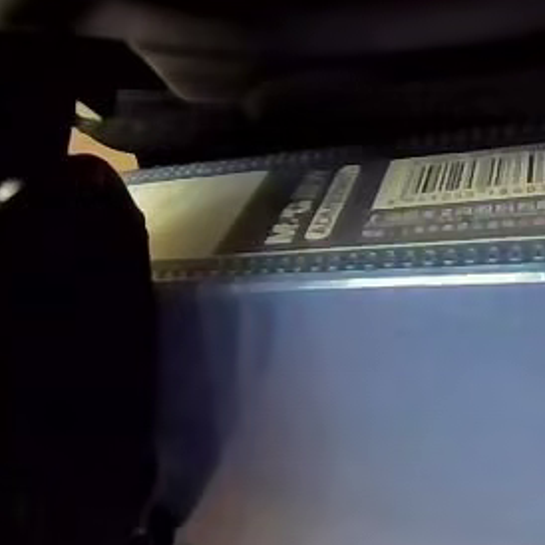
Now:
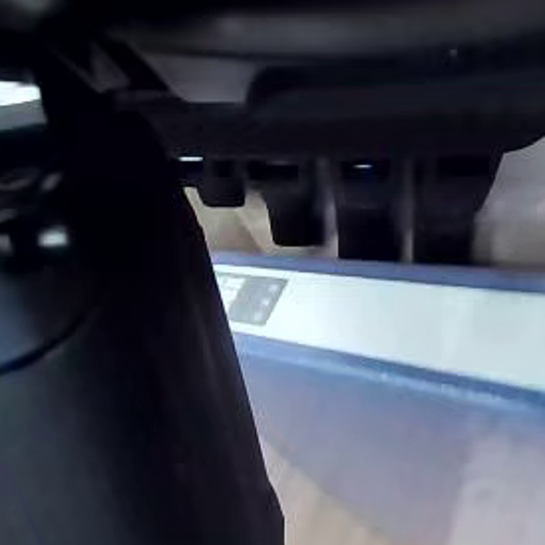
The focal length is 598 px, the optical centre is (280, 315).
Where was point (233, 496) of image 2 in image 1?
on the gripper
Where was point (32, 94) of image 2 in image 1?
moved
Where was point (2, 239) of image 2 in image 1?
on the gripper
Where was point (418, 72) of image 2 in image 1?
on the gripper
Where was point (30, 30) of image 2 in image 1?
on the gripper
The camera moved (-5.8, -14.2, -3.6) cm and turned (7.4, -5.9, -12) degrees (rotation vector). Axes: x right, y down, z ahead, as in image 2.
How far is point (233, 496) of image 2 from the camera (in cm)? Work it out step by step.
Match in image 1: it moves with the camera, so can't triangulate
Depth by eye ≈ 6.9 cm
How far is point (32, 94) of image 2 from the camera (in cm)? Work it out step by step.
Match in image 1: it moved, so can't triangulate
Depth by eye ≈ 4.9 cm
